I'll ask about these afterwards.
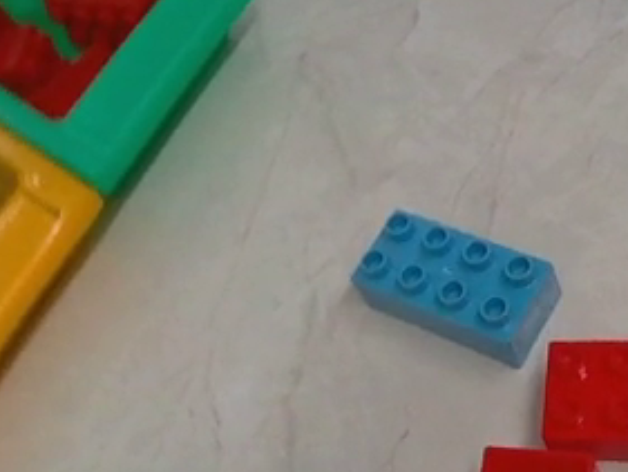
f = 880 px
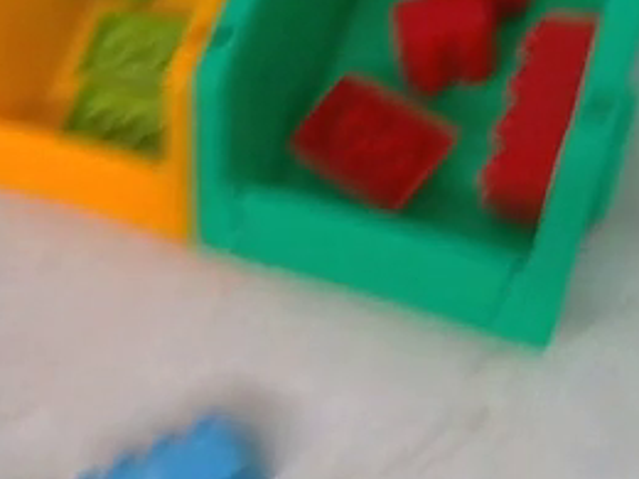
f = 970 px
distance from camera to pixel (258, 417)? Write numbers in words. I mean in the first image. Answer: Thirty-one centimetres.
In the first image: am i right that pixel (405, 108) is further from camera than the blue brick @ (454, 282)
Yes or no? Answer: Yes.
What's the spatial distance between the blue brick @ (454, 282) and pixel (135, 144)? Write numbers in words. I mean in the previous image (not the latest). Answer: Fifteen centimetres.
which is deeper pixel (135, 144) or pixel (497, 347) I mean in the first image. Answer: Pixel (135, 144).
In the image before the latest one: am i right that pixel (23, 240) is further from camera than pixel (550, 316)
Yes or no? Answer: Yes.
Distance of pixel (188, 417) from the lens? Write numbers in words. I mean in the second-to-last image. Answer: Thirty-two centimetres.
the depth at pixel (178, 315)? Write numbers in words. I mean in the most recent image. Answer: Thirty-seven centimetres.
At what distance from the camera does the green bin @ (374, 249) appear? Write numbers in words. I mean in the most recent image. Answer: Thirty-one centimetres.
